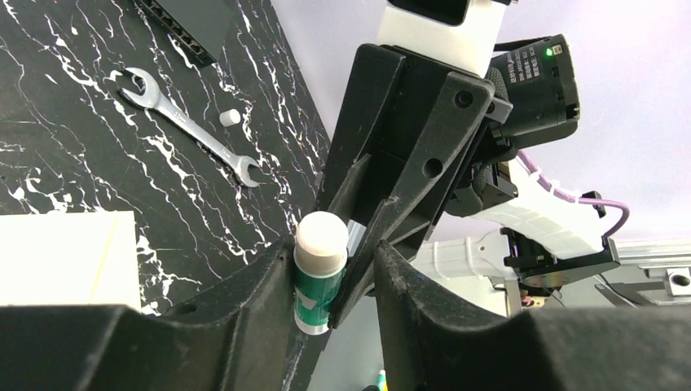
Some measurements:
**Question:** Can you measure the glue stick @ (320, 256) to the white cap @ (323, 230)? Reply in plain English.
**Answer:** About 0.9 cm, straight-line.

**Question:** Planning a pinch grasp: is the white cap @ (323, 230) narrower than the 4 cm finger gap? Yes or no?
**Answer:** yes

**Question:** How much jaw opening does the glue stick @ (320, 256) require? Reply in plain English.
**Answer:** Probably around 1.7 cm.

